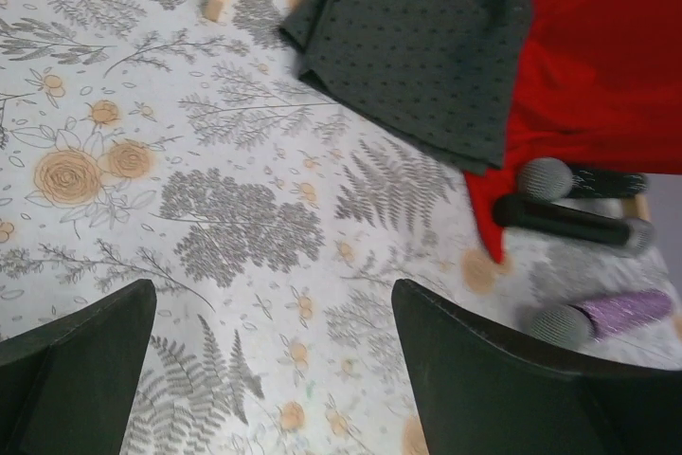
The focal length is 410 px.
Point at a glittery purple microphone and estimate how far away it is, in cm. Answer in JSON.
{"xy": [571, 324], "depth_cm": 36.4}
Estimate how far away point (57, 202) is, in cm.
25.9
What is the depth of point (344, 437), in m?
0.293
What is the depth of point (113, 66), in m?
0.303
